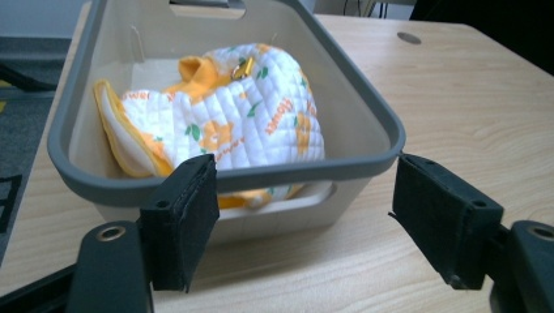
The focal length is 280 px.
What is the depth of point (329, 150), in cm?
26.5
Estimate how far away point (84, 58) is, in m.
0.173
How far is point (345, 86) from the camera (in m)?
0.233
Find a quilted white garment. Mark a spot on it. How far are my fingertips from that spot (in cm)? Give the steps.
Where the fingertips would meet: pixel (301, 175), depth ≈ 11.4 cm
Quilted white garment: pixel (237, 114), depth ≈ 20.7 cm
Ahead = object depth - fingertip depth = 20.7 - 11.4 = 9.3 cm
Right of the fingertips ≈ -3.9 cm
Down from the fingertips ≈ -3.9 cm
Distance = √(ahead² + right² + down²) = √(9.3² + (-3.9)² + (-3.9)²) = 10.8 cm
